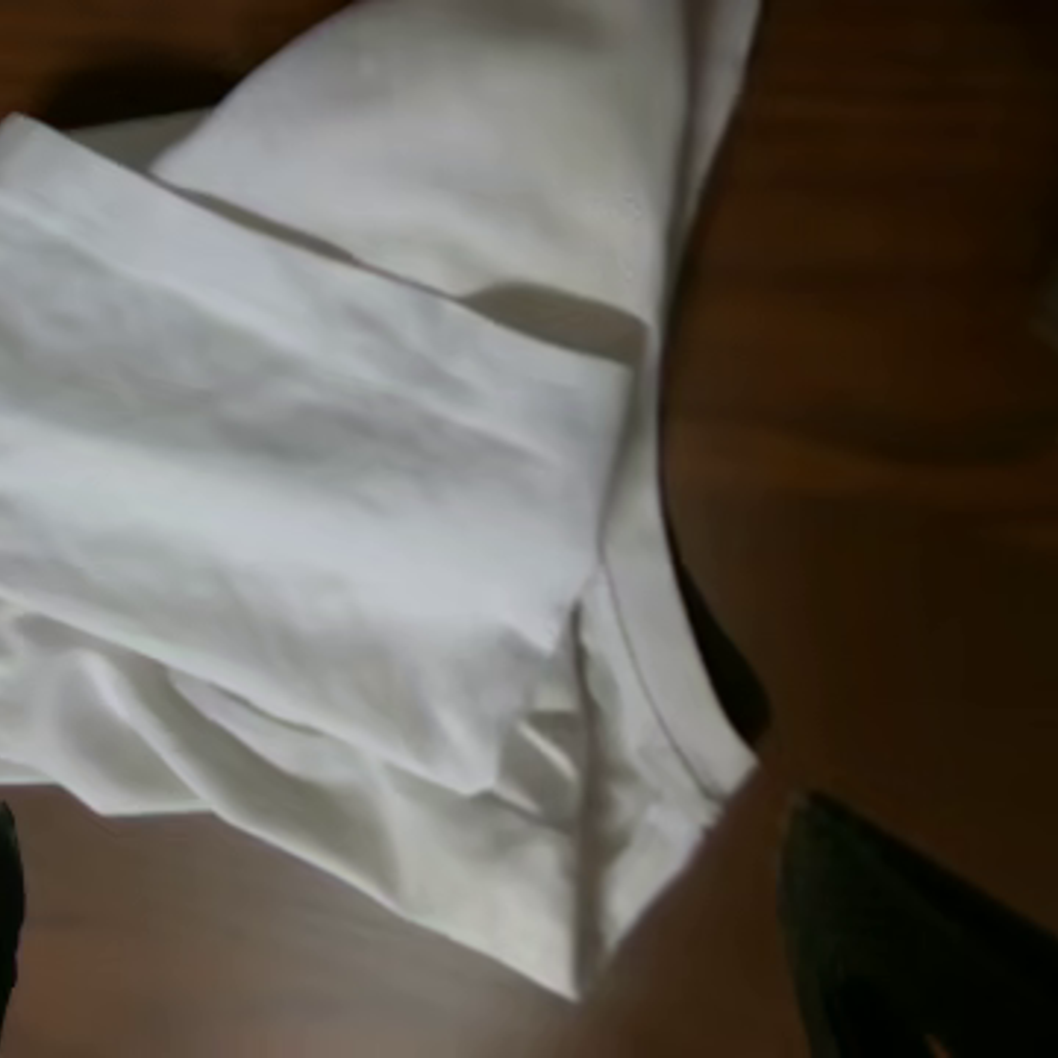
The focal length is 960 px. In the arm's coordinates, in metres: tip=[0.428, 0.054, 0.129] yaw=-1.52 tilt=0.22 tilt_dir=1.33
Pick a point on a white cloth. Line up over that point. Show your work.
White cloth: pixel (180, 539)
Going straight down, the gripper lands at: (518, 468)
Offset right in the image ≈ -0.084 m
Offset up in the image ≈ -0.025 m
Image right, in the arm's axes = (cos(yaw), sin(yaw)) = (cos(-1.52), sin(-1.52)) = (0.051, -0.999)
Image up, in the arm's axes = (-sin(yaw), cos(yaw)) = (0.999, 0.051)
Move = offset right × image right + offset up × image up = -0.084 × (0.051, -0.999) + (-0.025) × (0.999, 0.051) = (-0.029, 0.083) m
Goal = tip + move = (0.428, 0.054) + (-0.029, 0.083) = (0.399, 0.137) m
Distance to move = √((-0.029)² + 0.083²) = 0.088 m
Lined up before moving (within 0.02 m)? 0.088 ≥ 0.02, so no
